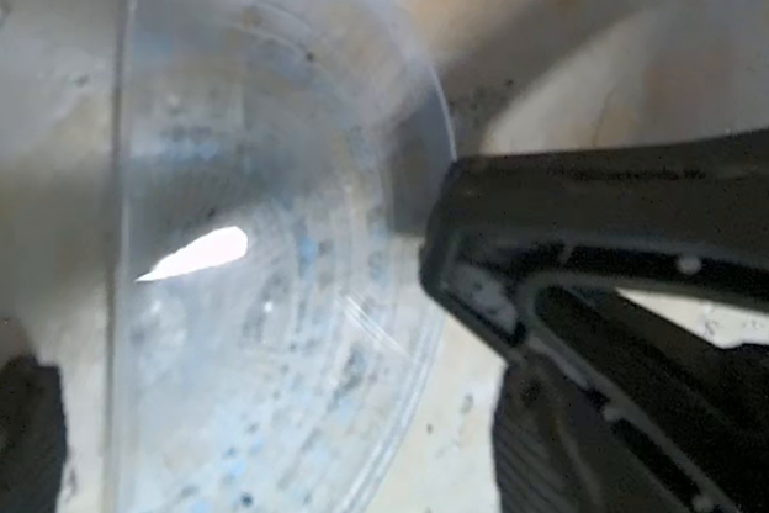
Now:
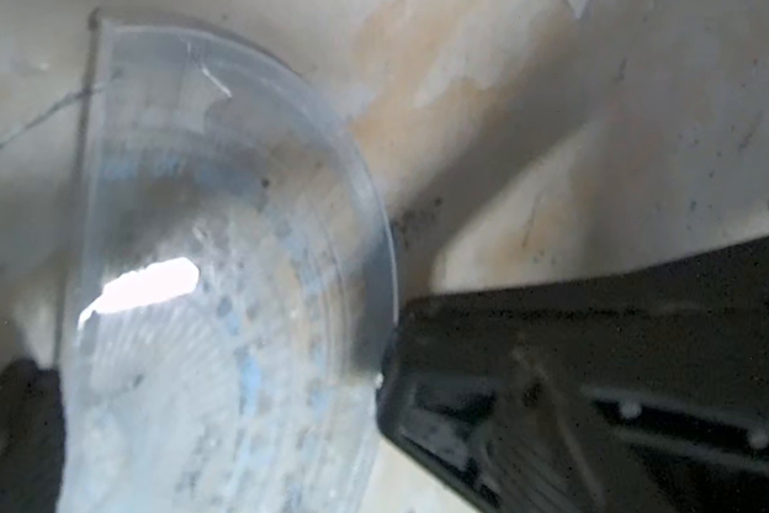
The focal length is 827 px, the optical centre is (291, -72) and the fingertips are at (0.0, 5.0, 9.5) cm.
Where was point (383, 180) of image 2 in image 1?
[455, 52]
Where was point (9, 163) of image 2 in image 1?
out of view
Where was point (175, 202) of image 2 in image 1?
[239, 47]
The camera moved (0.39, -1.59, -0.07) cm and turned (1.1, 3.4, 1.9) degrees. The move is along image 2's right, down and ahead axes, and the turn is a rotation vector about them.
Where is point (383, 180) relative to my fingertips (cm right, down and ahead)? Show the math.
Match in image 1: (455, 52)
Lens distortion: small
With the camera's turn undone = (455, 52) rotated by (-1.1, -3.4, -1.9) degrees = (409, 62)
Parallax in y = 62 − 180 = -118 px
Pixels from centre = 62 − (-72) = 134 px
Depth = (focal length × move down − pixels from centre × move ahead) / parallax = (827 × (-1.59) − 134 × (-0.07)) / (-118) = (-1314.93 − (-9.38)) / (-118) = -1305.55 / (-118) = 11.1 cm
Right of the camera ≈ 1.2 cm
Down from the camera ≈ 3.1 cm
From the fingertips = (right, down, depth) − fingertips = (1.2, 3.1, 11.1) − (0.0, 5.0, 9.5) = (1.2, -1.9, 1.6) cm
Would the fingertips close on that exact spot? no
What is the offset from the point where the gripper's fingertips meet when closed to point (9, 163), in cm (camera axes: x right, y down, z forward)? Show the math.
Match in image 1: out of view, so can't triangulate
Depth ≈ 8.7 cm
Right of the camera ≈ -3.0 cm
Down from the camera ≈ 2.3 cm
From the fingertips = (right, down, depth) − fingertips = (-3.0, 2.3, 8.7) − (0.0, 5.0, 9.5) = (-3.0, -2.7, -0.8) cm
Would the fingertips close on that exact spot? no
